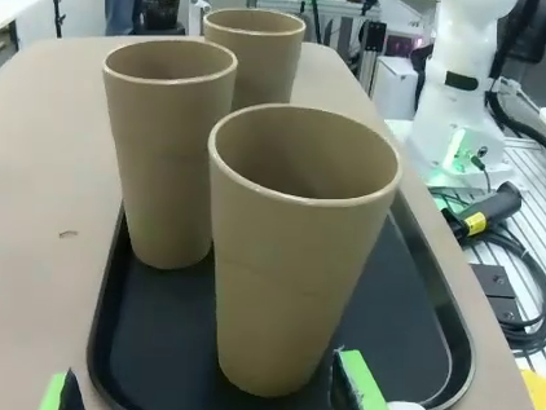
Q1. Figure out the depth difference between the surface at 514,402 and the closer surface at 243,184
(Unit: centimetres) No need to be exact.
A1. roughly 11 cm

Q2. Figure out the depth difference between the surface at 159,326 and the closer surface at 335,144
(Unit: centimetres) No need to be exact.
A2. roughly 6 cm

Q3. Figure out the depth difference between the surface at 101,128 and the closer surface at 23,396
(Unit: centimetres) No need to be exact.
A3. roughly 28 cm

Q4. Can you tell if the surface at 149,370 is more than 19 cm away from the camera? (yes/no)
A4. yes

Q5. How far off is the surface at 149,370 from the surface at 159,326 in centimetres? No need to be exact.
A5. roughly 4 cm

